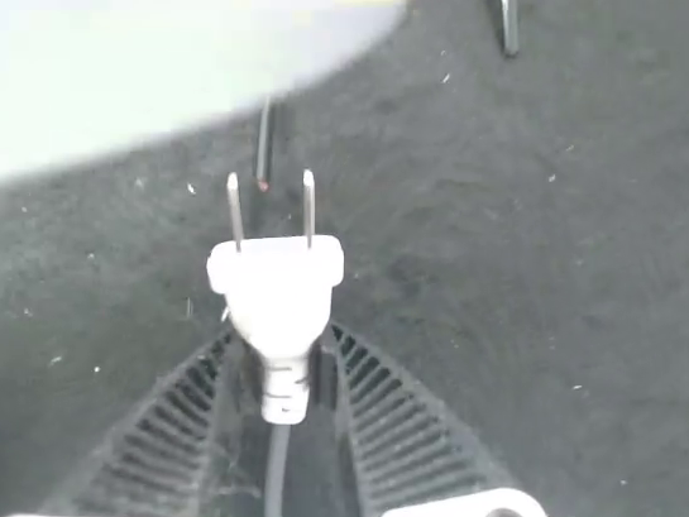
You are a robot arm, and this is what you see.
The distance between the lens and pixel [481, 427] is 0.159 meters.
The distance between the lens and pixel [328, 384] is 0.118 meters.
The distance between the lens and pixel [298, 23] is 0.173 meters.
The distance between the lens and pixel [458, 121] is 0.175 meters.
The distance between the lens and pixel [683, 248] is 0.177 meters.
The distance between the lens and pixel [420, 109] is 0.174 meters.
